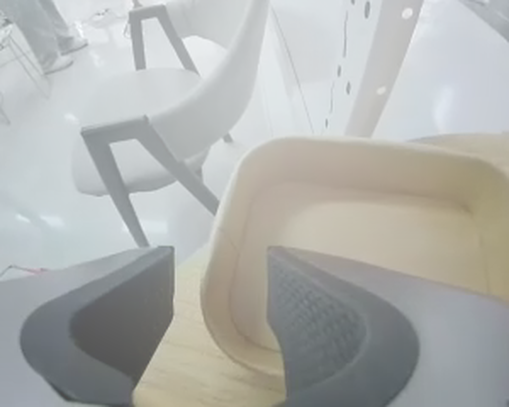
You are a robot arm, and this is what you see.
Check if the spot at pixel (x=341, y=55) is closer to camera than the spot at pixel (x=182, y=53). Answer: yes
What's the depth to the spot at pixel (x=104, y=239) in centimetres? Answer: 98.9 centimeters
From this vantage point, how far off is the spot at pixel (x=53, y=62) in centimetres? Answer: 142.1 centimeters
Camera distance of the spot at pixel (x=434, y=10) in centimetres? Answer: 47.0 centimeters
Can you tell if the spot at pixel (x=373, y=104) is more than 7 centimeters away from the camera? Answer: yes
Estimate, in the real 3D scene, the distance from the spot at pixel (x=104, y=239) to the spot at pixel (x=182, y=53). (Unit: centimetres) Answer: 80.8 centimeters
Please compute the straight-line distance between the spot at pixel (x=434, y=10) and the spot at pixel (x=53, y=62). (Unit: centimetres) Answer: 236.4 centimeters
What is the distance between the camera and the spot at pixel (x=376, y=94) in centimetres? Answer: 15.6 centimeters
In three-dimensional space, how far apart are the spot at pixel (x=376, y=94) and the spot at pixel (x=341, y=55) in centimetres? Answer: 4.1 centimeters
